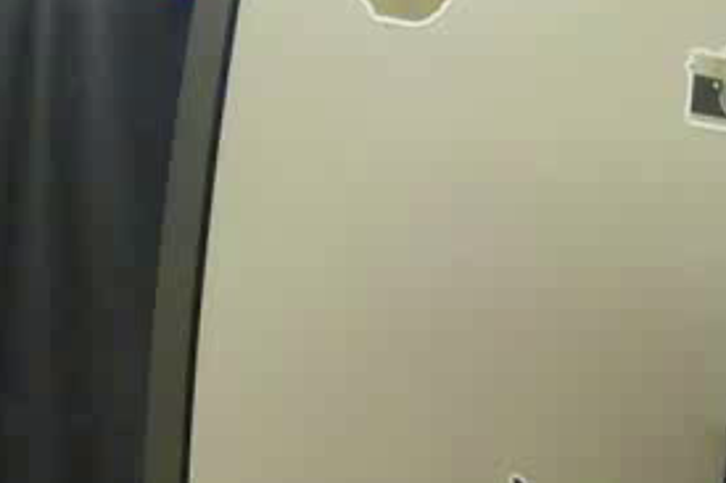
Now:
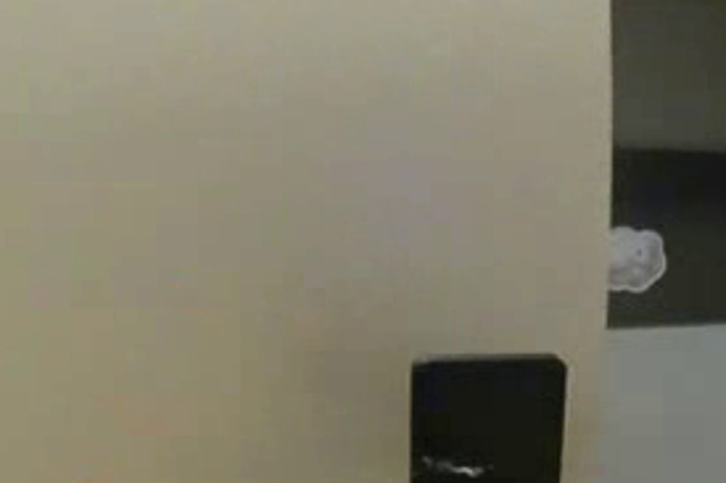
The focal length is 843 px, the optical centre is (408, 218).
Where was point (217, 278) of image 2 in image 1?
[620, 345]
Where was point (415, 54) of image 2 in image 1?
out of view
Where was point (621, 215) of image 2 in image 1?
out of view
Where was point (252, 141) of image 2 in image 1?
[648, 268]
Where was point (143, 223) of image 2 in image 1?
[582, 311]
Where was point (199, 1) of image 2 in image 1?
[624, 182]
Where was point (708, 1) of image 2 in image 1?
out of view
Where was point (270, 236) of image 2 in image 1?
[652, 323]
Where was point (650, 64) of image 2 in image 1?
out of view
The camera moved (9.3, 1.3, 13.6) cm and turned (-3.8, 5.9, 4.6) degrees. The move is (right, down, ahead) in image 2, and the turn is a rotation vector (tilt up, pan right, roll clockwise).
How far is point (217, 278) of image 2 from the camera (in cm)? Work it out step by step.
In image 1: (620, 345)
Lens distortion: too large to triangulate
Depth ~ 18.1 cm
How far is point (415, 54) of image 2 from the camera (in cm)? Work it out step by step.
In image 1: out of view, so can't triangulate
Depth ~ 18.4 cm
